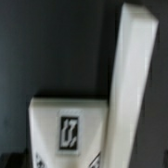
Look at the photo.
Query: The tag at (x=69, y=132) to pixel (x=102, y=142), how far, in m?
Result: Roughly 0.041 m.
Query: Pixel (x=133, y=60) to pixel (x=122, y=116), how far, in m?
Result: Roughly 0.033 m.
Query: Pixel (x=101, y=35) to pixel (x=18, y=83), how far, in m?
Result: Roughly 0.094 m.
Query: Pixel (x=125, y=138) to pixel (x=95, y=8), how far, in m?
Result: Roughly 0.080 m.
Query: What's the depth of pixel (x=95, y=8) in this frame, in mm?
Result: Its depth is about 143 mm.
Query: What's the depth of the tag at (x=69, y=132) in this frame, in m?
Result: Approximately 0.162 m.
